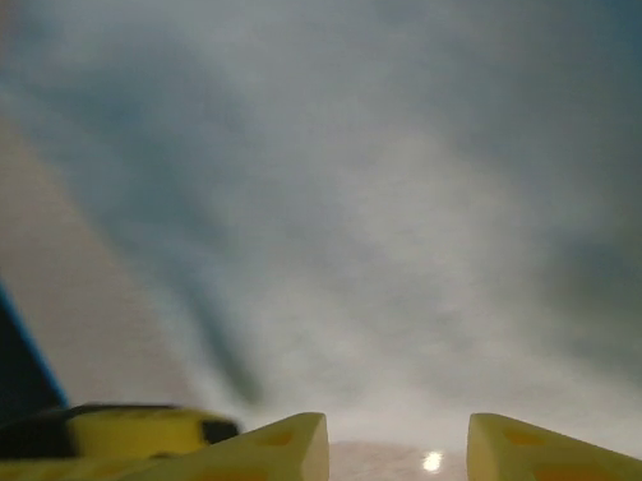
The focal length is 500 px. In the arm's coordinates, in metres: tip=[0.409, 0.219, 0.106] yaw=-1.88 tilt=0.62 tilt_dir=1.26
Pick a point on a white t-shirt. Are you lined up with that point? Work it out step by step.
White t-shirt: pixel (428, 195)
Where the gripper would land, going straight down: (548, 271)
Offset right in the picture ≈ -0.042 m
Offset up in the picture ≈ 0.016 m
Picture right, in the arm's axes = (cos(yaw), sin(yaw)) = (cos(-1.88), sin(-1.88)) = (-0.304, -0.953)
Picture up, in the arm's axes = (-sin(yaw), cos(yaw)) = (0.953, -0.304)
Move = offset right · picture right + offset up · picture up = -0.042 · (-0.304, -0.953) + 0.016 · (0.953, -0.304) = (0.028, 0.035) m
New position = tip + move = (0.409, 0.219) + (0.028, 0.035) = (0.437, 0.254) m
Distance to move = √(0.028² + 0.035²) = 0.045 m
Lined up (within 0.02 m)? 0.045 ≥ 0.02, so no
